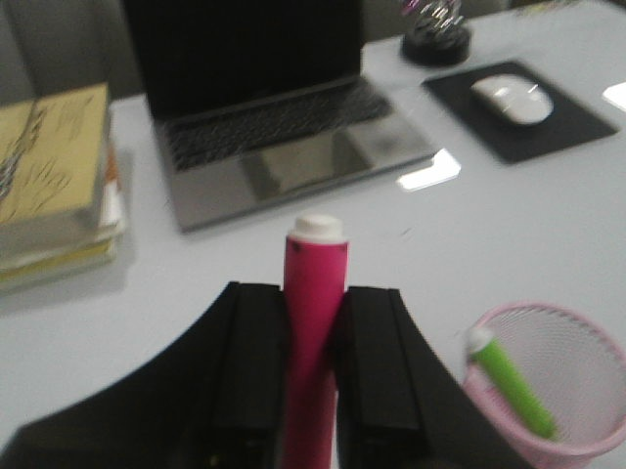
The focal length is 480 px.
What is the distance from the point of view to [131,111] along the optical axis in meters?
0.656

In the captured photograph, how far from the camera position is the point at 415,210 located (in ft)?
1.647

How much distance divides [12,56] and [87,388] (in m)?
0.705

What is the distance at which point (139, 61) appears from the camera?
22.57 inches

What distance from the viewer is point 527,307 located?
295 millimetres

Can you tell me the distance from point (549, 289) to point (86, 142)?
461 mm

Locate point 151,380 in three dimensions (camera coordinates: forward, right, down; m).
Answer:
(0.076, -0.026, 0.027)

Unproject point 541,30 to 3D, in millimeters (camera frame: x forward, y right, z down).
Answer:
(802, 377, -302)

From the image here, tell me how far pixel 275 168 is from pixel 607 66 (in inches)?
20.91

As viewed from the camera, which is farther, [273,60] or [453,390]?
[273,60]

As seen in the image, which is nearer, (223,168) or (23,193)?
(23,193)

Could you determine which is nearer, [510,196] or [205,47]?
[510,196]

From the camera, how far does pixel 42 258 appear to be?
0.440m

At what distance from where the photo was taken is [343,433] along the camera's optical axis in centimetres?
9.0

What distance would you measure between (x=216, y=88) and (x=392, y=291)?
1.844ft

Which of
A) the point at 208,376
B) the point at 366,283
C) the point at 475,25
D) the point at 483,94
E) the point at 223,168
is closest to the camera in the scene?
the point at 208,376

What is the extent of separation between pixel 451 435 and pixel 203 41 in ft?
1.944

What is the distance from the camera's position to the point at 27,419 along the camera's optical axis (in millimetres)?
351

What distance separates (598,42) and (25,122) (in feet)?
2.689

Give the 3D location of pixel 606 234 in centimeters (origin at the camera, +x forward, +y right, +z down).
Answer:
(46.9, 28.4, 2.1)

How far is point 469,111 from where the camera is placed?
24.85 inches

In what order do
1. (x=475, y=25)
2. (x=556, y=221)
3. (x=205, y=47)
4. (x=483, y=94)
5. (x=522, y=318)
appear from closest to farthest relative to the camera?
(x=522, y=318)
(x=556, y=221)
(x=205, y=47)
(x=483, y=94)
(x=475, y=25)

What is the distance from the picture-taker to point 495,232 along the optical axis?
0.475m
